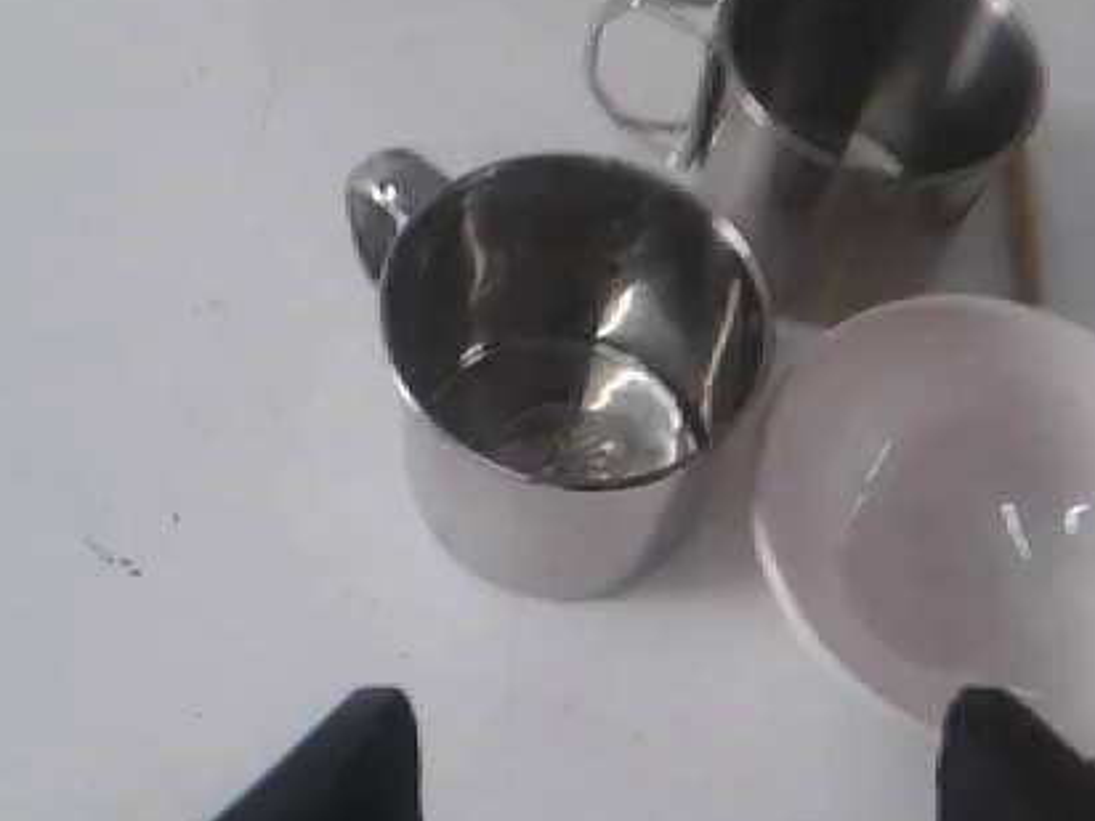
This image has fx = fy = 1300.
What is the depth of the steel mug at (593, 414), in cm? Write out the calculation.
Physical size ≈ 10.3 cm
Edges: (535, 156), (631, 579)
Size in pixels = √((631 − 535)² + (579 − 156)²) = 434 px
Depth = focal length × physical size ÷ size in pixels = 1300 × 10.3 ÷ 434 = 30.9 cm
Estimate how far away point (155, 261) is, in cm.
35.5
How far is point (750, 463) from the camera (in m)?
0.352
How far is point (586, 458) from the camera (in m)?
0.342
